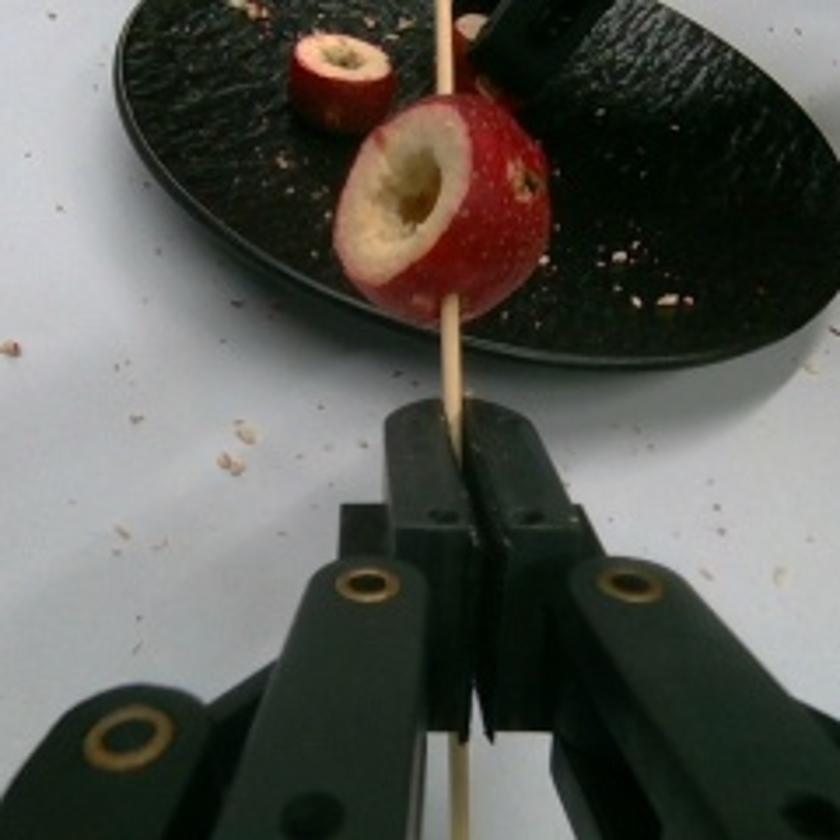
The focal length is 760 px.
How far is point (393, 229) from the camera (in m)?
0.10
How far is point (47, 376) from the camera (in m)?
0.16
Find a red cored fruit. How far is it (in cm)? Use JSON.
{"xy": [446, 201], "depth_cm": 8.5}
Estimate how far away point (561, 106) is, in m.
0.25
